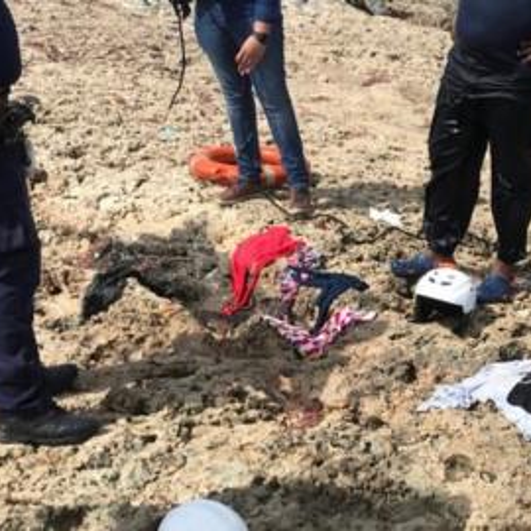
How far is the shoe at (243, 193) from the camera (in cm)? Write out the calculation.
Opposite edges: (218, 200), (262, 185)
True size parallel to the image plane ≈ 27.5 cm
Apparent size = √((262 − 218)² + (200 − 185)²) = 46 px
Focal length ≈ 990 px
Distance from the camera = focal length × true size / apparent size = 990 × 27.5 / 46 = 591.8 cm
